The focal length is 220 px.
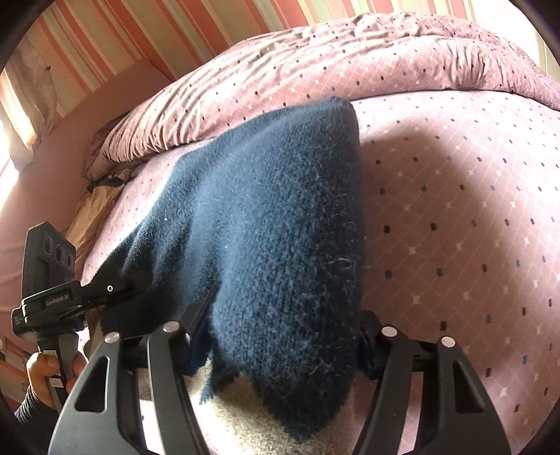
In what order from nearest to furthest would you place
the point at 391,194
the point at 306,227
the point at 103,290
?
1. the point at 306,227
2. the point at 103,290
3. the point at 391,194

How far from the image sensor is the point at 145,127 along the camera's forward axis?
54.1 centimetres

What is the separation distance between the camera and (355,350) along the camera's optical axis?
6.8 cm

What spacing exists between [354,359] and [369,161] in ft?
0.856

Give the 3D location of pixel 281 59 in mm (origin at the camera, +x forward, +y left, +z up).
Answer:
(387, -1, 398)

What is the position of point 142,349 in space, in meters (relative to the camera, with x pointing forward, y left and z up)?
(0.062, 0.054, -0.047)

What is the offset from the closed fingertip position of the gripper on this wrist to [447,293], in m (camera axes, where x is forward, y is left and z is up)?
(0.016, -0.149, -0.020)

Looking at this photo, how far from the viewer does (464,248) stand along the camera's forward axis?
0.156 meters

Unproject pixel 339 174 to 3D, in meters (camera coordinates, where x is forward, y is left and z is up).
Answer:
(0.113, -0.032, 0.031)

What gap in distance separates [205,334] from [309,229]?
64mm

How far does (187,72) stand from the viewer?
46.44 inches

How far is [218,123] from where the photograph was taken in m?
0.479

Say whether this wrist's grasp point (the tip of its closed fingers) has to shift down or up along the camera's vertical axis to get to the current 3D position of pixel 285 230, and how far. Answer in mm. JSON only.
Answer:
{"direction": "up", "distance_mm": 36}

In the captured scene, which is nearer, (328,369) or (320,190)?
(328,369)

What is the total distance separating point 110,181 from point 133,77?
0.896m

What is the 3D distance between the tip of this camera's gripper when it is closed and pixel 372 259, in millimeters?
112

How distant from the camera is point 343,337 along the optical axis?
0.219 ft

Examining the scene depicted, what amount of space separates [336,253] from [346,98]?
0.419 m

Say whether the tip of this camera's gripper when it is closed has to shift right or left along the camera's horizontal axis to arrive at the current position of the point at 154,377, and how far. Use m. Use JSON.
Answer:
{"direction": "left", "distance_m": 0.040}

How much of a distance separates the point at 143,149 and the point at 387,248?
76.6 centimetres

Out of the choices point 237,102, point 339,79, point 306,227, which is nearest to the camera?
point 306,227

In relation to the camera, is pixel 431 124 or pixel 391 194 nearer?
pixel 391 194

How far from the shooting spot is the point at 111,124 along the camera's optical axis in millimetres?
740

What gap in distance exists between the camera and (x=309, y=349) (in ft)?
0.207

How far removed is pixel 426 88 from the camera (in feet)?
1.008

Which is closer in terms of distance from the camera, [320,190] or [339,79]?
[320,190]

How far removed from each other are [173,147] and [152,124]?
125 mm
